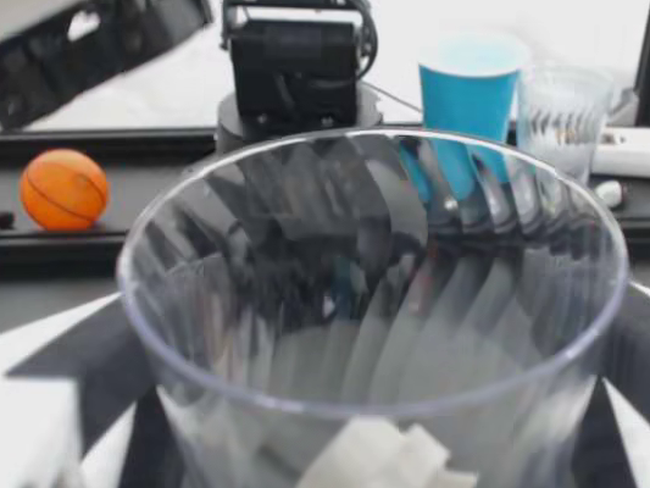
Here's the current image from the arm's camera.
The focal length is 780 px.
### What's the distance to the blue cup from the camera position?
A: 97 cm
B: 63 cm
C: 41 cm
B

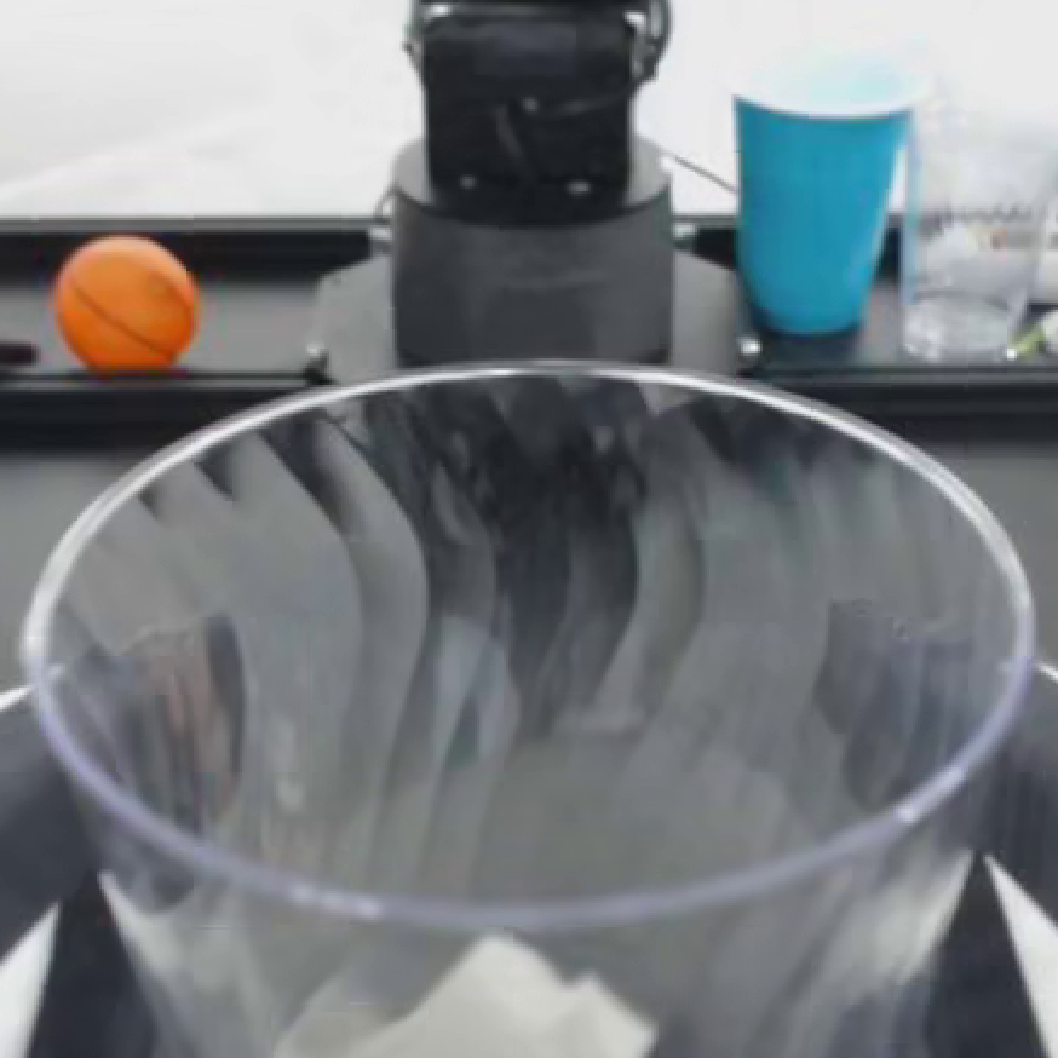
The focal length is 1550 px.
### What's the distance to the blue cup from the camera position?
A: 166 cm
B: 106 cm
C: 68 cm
C

